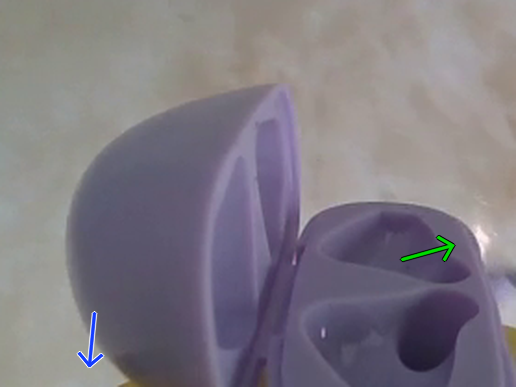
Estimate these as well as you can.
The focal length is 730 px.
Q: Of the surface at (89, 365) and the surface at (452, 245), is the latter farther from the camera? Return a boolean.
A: false
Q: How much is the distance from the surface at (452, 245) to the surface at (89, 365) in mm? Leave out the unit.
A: 182
